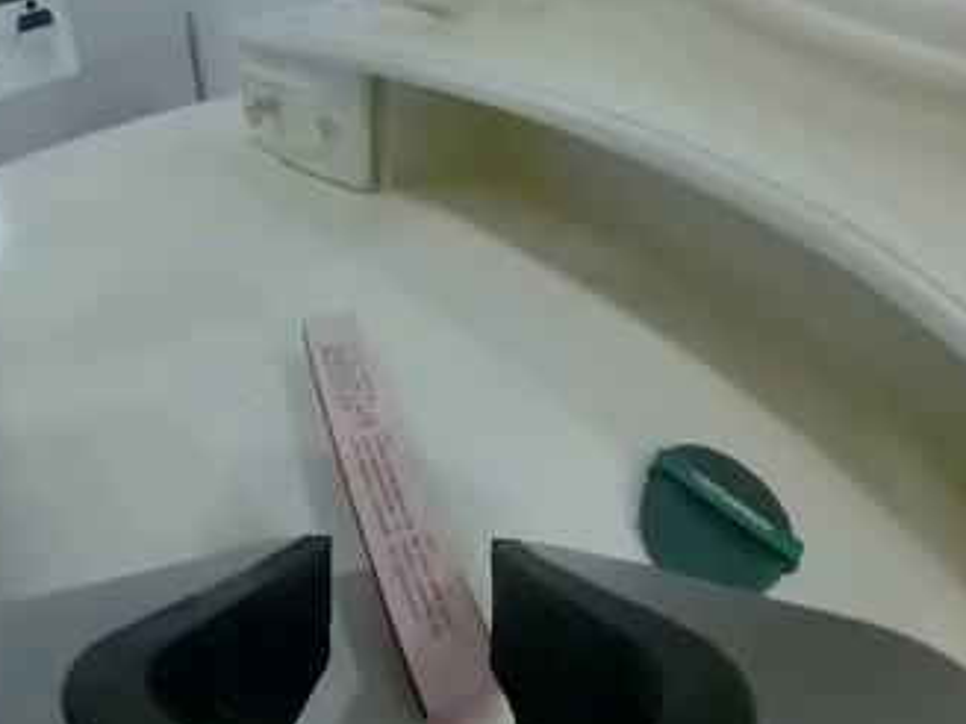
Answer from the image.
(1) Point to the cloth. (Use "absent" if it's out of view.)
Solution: absent
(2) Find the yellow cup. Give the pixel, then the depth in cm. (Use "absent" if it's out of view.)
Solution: absent
